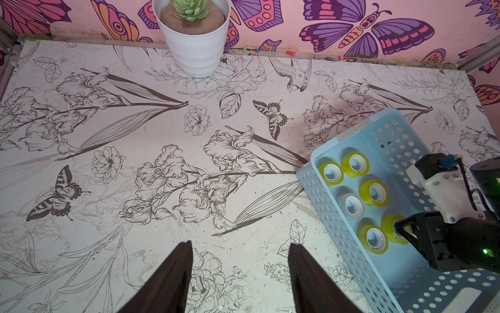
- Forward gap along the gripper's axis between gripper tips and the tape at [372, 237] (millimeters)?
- 168 millimeters in the pointing direction.
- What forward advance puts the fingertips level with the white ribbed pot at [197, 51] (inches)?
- 11.2 inches in the pointing direction.
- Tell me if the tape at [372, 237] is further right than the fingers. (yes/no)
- yes
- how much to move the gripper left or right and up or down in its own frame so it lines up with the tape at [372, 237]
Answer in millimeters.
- To center the tape at [372, 237] on the tool axis, the gripper moves 249 millimeters to the right and 197 millimeters down.
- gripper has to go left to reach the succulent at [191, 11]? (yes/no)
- yes
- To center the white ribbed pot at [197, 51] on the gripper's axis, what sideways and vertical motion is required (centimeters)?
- Go 7.8 centimeters to the left and 9.8 centimeters up.
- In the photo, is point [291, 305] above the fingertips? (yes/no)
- No.
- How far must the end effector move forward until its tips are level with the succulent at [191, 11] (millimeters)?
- Roughly 293 millimeters.
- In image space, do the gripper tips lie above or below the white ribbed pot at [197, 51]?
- In the image, the gripper tips are below the white ribbed pot at [197, 51].
